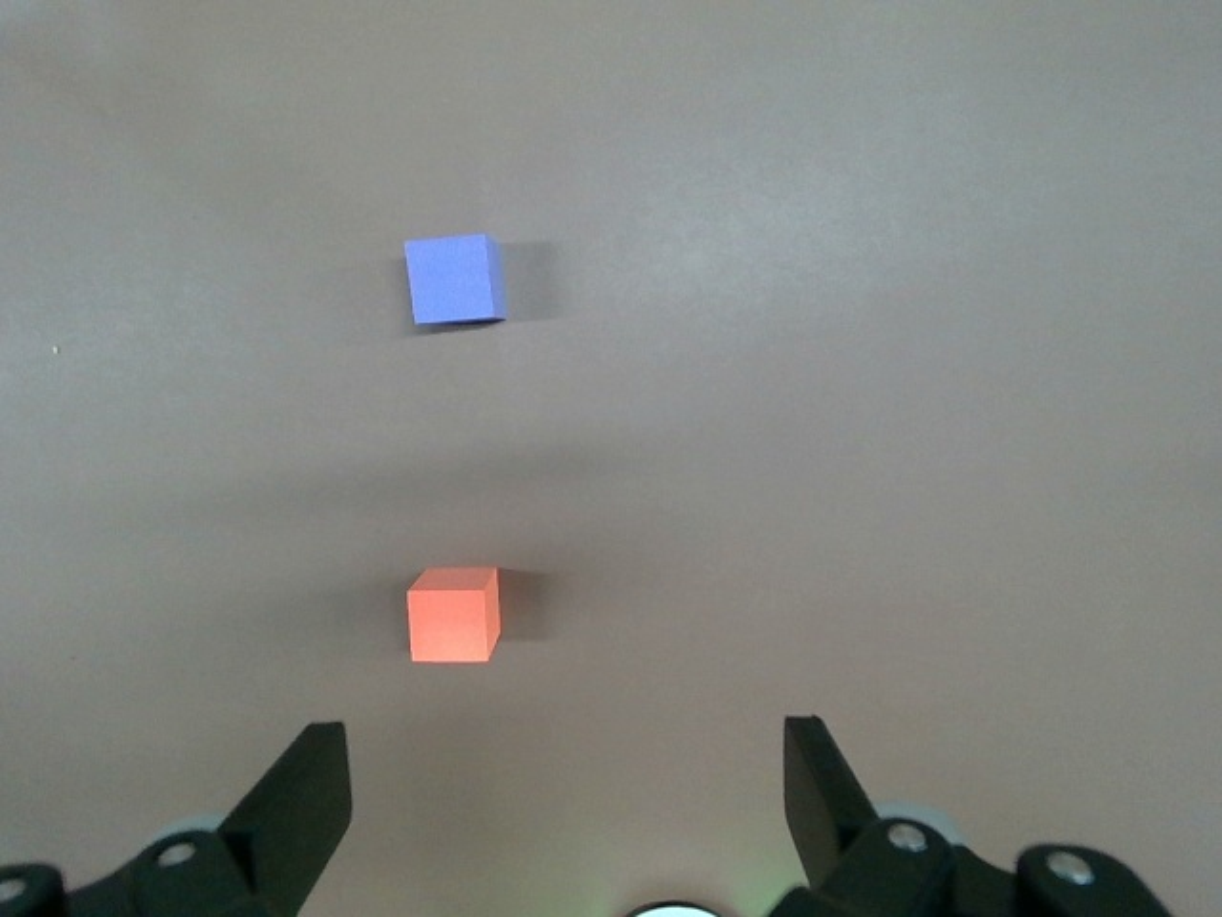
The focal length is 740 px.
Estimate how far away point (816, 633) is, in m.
0.64
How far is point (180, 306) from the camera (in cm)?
60.1
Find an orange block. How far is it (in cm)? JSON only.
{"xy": [453, 614], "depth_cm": 58.3}
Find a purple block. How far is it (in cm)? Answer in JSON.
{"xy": [457, 277], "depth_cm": 53.4}
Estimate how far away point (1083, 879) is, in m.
0.09
